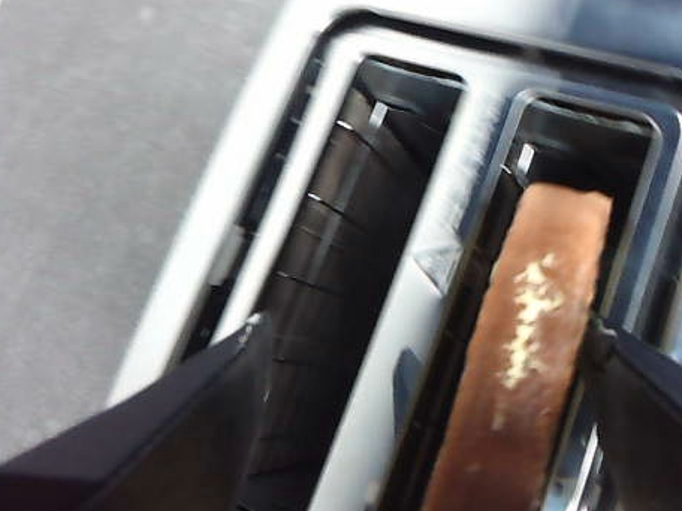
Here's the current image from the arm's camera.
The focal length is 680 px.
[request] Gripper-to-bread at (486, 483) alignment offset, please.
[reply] 1.1cm right and 2.1cm down
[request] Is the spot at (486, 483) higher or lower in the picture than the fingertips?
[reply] lower
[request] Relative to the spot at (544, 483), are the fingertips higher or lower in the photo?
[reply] higher
